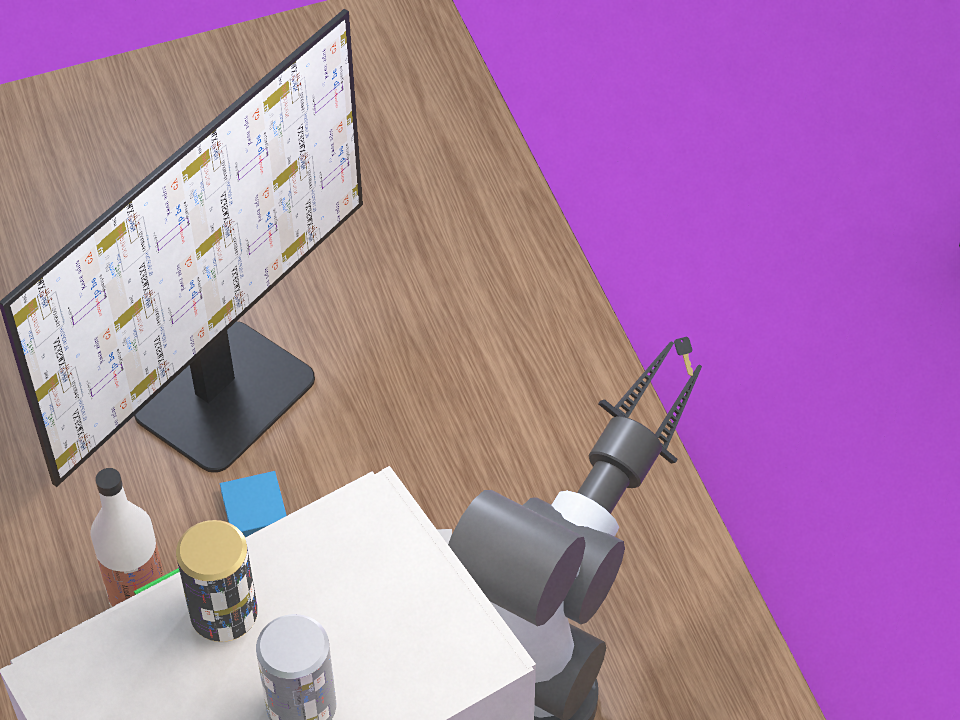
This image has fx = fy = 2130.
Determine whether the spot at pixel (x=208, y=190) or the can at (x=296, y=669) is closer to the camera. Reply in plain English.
Going with the can at (x=296, y=669).
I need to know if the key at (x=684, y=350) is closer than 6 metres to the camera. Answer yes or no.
Yes
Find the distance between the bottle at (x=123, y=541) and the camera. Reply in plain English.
It's roughly 2.61 metres from the lens.
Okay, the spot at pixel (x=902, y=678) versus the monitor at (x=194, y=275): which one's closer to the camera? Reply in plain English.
The monitor at (x=194, y=275) is the nearer one.
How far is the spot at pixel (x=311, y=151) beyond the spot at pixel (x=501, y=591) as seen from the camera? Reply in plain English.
0.57 metres behind.
